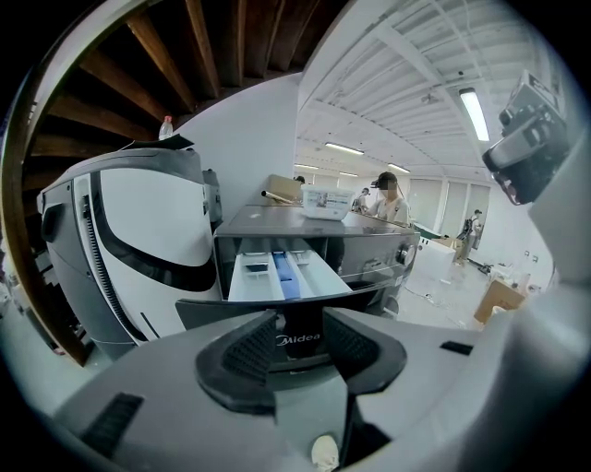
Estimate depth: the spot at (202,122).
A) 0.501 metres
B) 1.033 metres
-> B)
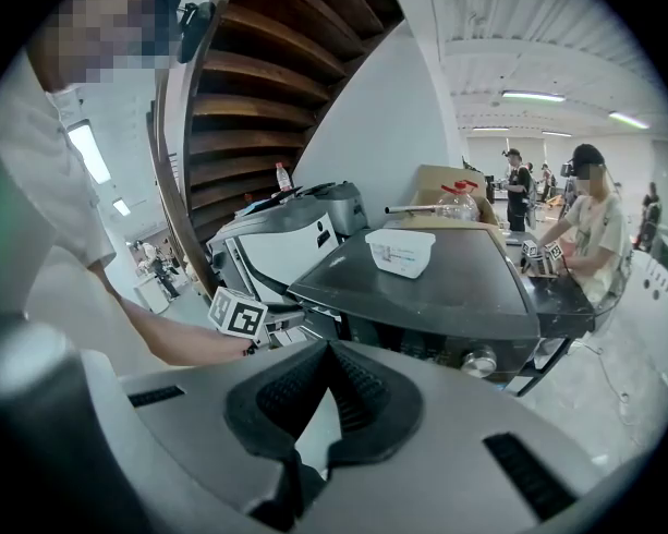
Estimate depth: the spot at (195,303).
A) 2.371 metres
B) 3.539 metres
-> A)
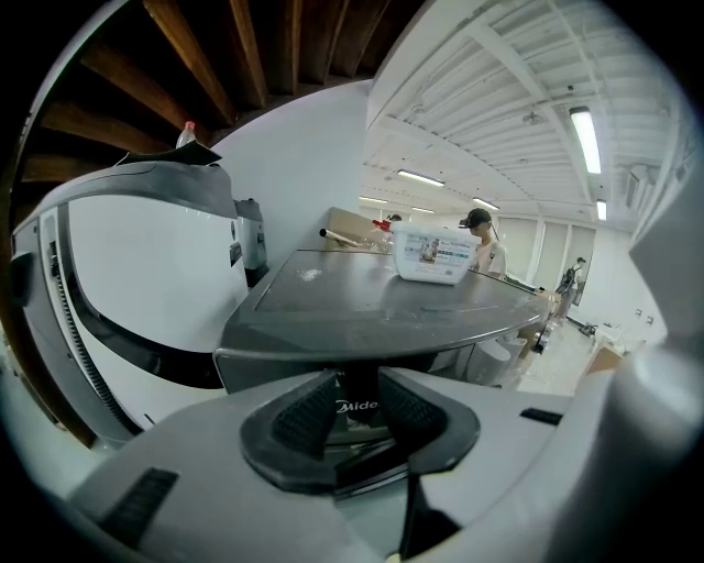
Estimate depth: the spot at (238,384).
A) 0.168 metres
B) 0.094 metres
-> B)
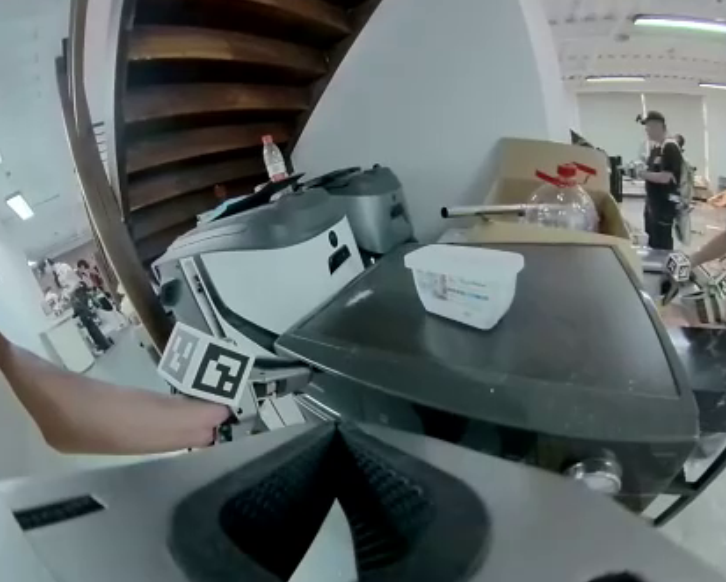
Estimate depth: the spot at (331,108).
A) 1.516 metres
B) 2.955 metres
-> A)
